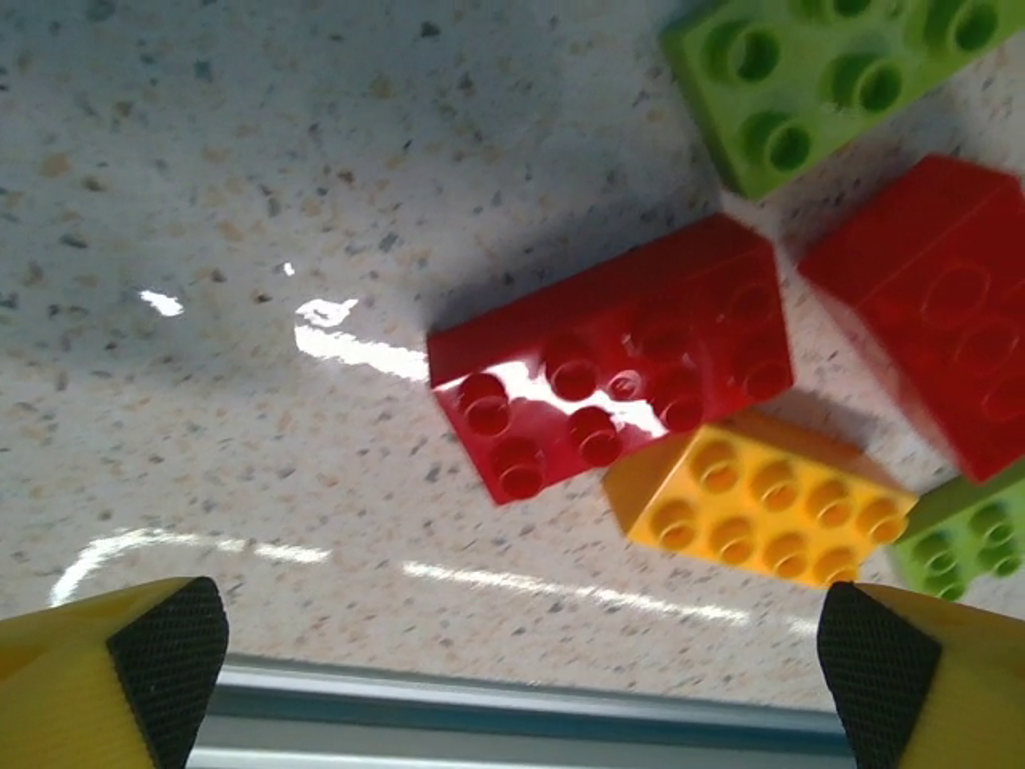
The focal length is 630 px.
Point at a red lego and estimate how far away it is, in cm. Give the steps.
Pixel: (649, 345)
Endpoints: (453, 427), (777, 291)
Apparent span = √((777 - 453)² + (427 - 291)²) = 351 px
Actual span ≈ 6.1 cm
Depth = focal length × actual span / apparent span = 630 × 6.1 / 351 = 10.9 cm
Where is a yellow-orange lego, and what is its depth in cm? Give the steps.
Pixel: (753, 492)
Endpoints: (740, 567), (776, 420)
Apparent span = √((776 - 740)² + (567 - 420)²) = 151 px
Actual span ≈ 3.3 cm
Depth = focal length × actual span / apparent span = 630 × 3.3 / 151 = 13.8 cm
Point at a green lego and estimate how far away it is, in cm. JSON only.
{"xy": [966, 529], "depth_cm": 16.4}
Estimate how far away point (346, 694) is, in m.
0.20
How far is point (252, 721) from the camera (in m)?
0.19
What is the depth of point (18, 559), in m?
0.14
